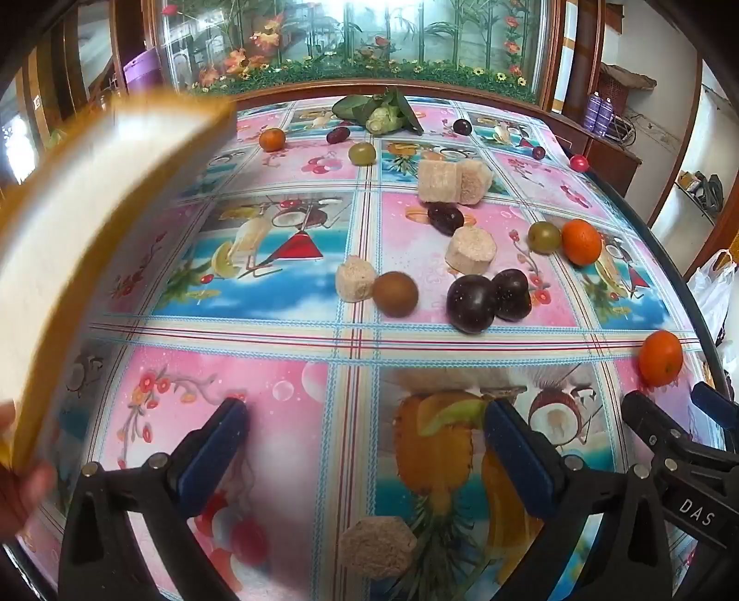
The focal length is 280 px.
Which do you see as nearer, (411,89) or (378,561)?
(378,561)

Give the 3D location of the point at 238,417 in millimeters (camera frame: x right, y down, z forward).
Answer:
(-50, 38, 99)

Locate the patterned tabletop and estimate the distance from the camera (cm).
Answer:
[287,324], 13.9 cm

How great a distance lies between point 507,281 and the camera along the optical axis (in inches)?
5.04

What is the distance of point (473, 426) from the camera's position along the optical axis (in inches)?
4.24

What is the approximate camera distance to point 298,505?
0.09 metres

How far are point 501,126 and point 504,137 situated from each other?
0.114 feet

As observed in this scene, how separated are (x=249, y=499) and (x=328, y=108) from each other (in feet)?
1.66

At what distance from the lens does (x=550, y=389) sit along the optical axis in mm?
116

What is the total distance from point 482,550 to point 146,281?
0.25 metres

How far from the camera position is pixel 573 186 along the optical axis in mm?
260

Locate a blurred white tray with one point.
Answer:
(93, 222)

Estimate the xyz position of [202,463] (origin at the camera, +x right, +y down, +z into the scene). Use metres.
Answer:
(-0.050, 0.044, 0.068)

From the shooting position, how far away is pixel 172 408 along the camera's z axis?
110mm

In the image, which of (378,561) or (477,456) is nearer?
(378,561)

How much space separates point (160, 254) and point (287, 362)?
0.500ft

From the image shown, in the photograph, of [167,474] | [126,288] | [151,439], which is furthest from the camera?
[126,288]

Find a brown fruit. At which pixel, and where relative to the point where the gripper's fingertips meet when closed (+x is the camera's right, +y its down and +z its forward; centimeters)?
(395, 294), offset (1.5, -4.6, 0.2)

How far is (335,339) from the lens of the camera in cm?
13.4

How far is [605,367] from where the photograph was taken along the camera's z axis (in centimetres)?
12.0
